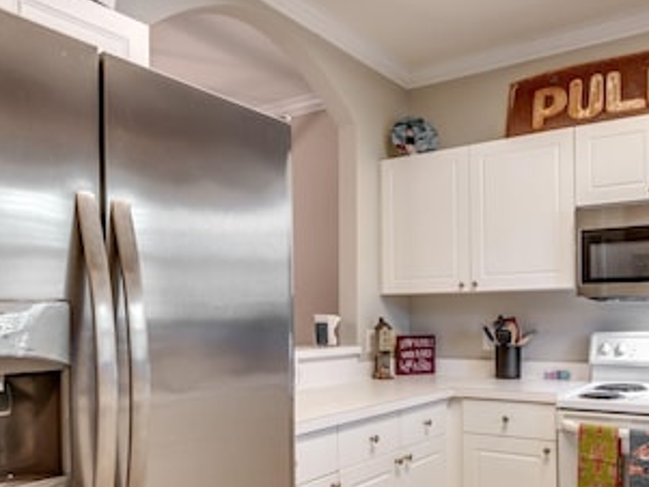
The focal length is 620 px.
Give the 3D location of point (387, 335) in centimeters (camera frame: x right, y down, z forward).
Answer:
(34, 49, 323)

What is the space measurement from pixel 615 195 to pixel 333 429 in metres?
1.61

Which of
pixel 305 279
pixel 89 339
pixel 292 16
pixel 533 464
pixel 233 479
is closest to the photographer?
pixel 89 339

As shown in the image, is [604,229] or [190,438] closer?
[190,438]

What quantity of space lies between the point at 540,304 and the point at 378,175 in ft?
3.69

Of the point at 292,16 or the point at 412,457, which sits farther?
the point at 292,16

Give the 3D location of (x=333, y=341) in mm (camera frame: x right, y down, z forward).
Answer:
(56, 507, 3155)

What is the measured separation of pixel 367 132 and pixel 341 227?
524 millimetres

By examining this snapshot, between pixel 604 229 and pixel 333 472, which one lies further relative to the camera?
pixel 604 229

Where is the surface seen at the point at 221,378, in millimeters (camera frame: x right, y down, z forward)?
(-199, 272, 1254)

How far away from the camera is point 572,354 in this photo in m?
2.94

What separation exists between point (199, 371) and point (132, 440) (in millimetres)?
202

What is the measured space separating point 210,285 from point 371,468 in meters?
1.29

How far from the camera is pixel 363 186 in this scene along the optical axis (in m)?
3.36

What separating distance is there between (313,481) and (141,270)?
3.80 feet

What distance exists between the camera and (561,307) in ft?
9.85

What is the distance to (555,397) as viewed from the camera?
2383 mm

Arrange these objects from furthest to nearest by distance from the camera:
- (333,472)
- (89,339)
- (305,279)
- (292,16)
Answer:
1. (305,279)
2. (292,16)
3. (333,472)
4. (89,339)

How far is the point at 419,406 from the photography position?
98.0 inches

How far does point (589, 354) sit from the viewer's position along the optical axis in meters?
2.82

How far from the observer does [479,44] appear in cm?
326

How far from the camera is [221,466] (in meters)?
1.23

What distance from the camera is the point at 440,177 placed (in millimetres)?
3213
